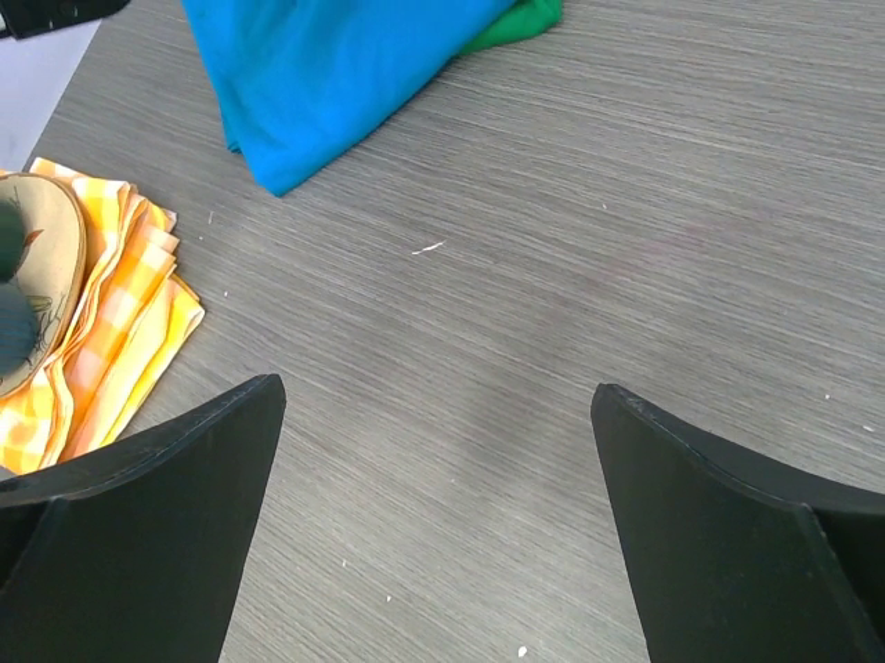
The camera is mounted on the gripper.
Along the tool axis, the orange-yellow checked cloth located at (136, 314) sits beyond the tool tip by 18.8 centimetres.
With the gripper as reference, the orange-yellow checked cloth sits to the left.
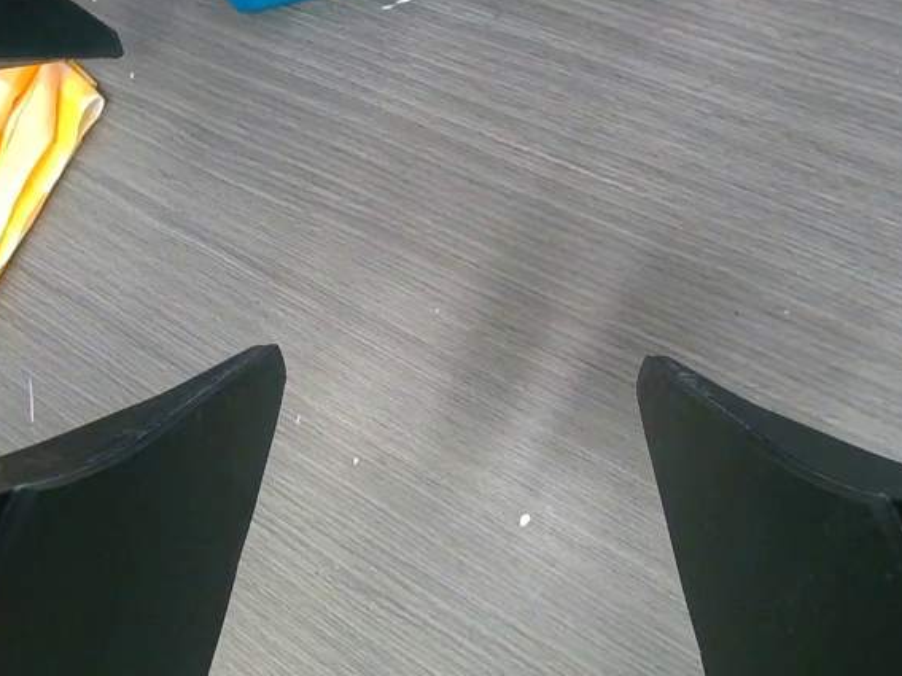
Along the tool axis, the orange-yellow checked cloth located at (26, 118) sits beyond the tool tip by 21.1 centimetres.
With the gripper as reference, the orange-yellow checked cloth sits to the left.
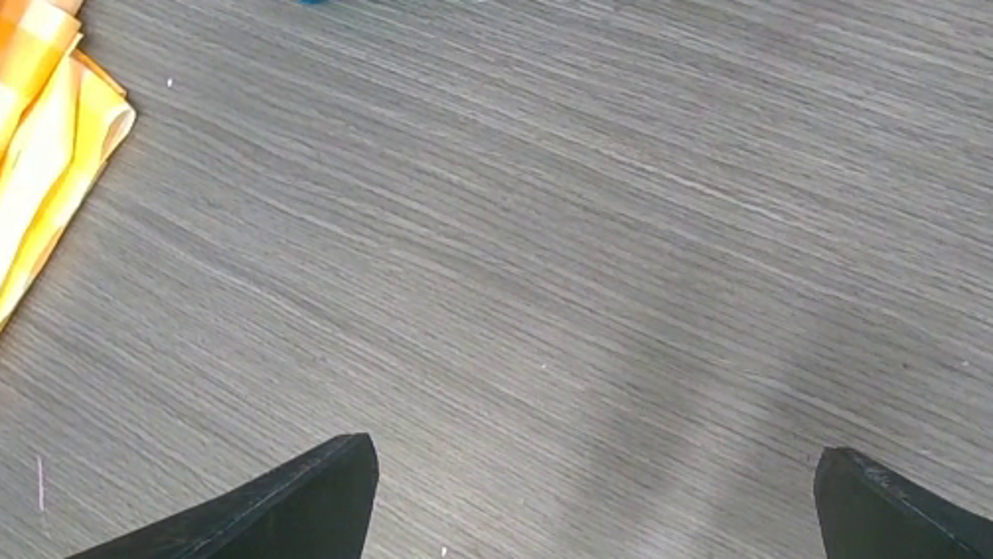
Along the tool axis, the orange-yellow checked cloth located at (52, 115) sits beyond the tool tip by 22.3 centimetres.
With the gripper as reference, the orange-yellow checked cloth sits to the left.
